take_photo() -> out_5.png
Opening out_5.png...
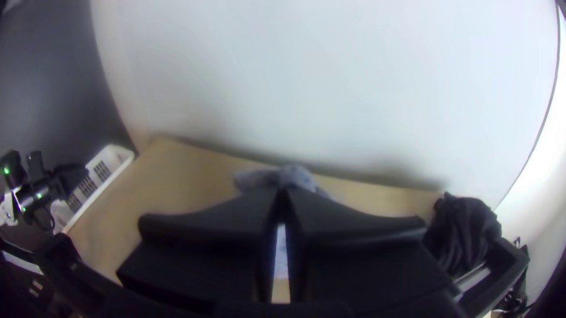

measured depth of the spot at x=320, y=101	549 mm
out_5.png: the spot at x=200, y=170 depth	594 mm
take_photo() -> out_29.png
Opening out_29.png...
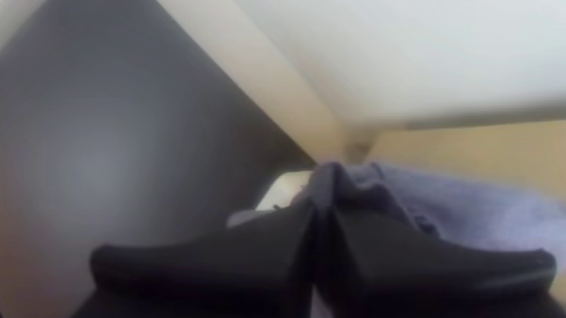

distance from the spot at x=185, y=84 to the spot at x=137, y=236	761 mm
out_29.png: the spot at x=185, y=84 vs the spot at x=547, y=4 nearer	The spot at x=547, y=4
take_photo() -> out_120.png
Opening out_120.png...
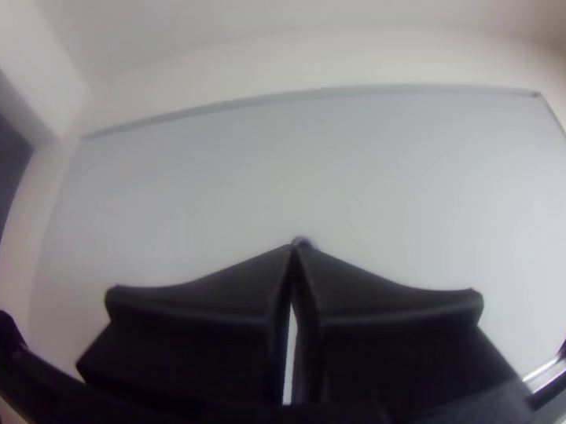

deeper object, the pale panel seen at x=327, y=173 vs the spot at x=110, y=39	The spot at x=110, y=39
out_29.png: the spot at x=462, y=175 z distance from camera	513 mm
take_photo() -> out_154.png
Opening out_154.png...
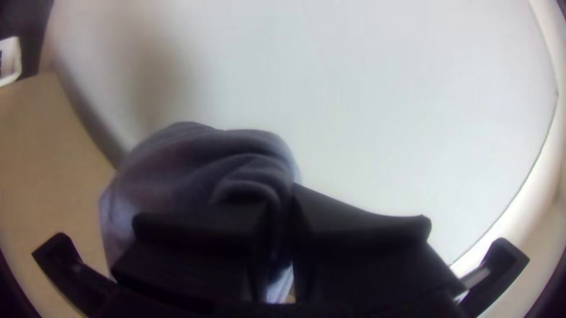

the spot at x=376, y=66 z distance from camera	320 mm
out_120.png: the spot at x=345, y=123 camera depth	648 mm
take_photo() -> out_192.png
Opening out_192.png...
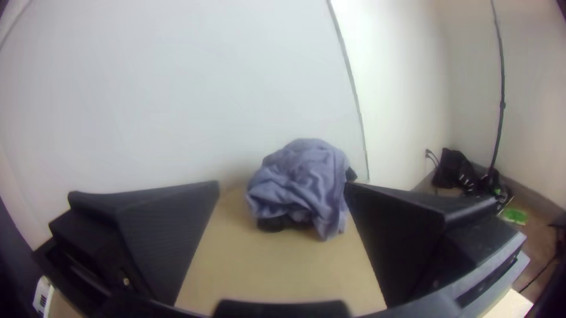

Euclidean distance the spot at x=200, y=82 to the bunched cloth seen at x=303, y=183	445 mm
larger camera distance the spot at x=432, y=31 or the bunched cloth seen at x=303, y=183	The spot at x=432, y=31
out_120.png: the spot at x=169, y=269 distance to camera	578 mm
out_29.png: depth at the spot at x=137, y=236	1406 mm
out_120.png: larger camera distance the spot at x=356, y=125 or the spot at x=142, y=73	The spot at x=142, y=73
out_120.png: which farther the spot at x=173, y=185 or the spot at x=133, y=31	The spot at x=133, y=31
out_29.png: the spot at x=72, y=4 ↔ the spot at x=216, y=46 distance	795 mm
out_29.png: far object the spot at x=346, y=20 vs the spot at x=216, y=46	The spot at x=216, y=46
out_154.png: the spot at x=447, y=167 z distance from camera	357 mm
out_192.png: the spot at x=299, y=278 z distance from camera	268 mm
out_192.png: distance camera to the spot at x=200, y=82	585 mm
